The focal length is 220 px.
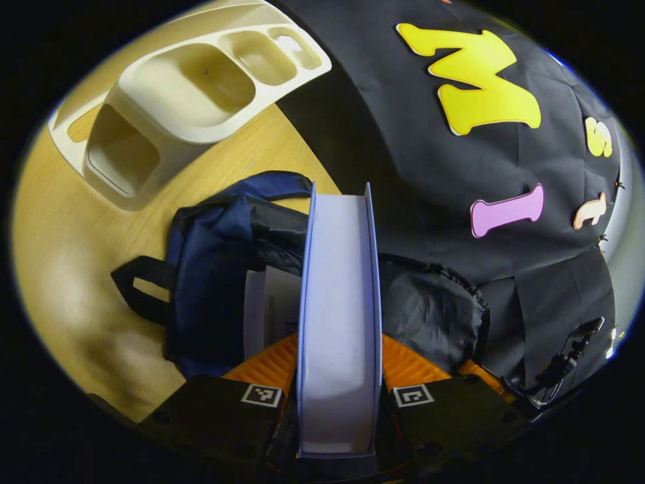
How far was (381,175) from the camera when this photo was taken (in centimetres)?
49.4

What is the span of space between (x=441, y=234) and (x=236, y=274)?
2.097ft

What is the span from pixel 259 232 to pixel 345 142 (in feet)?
1.12

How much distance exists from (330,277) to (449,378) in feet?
0.29

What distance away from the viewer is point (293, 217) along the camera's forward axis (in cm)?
25.4

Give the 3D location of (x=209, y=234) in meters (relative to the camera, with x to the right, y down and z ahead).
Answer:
(-0.110, -0.008, 0.188)

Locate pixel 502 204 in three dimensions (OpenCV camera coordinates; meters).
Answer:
(0.526, -0.132, 0.455)

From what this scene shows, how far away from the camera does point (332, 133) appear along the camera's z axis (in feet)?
1.40

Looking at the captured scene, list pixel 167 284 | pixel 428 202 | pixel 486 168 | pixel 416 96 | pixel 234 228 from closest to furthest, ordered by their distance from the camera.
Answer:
pixel 167 284 < pixel 234 228 < pixel 416 96 < pixel 486 168 < pixel 428 202

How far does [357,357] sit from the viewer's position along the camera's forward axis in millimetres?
91

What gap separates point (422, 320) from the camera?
0.549ft

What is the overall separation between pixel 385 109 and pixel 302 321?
0.46 m

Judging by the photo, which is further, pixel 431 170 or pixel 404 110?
pixel 431 170

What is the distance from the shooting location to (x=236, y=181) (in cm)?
26.8

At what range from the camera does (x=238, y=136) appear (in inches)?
10.96

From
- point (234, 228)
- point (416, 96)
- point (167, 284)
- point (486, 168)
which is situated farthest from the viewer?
point (486, 168)

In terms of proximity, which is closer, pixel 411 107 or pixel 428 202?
pixel 411 107

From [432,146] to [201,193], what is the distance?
1.504ft

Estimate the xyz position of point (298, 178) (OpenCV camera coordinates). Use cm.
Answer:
(-4.6, -13.4, 38.0)

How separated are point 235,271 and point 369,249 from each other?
0.484ft

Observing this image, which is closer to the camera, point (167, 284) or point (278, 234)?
point (167, 284)

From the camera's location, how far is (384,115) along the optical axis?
0.36 metres

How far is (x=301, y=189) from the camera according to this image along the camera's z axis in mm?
374
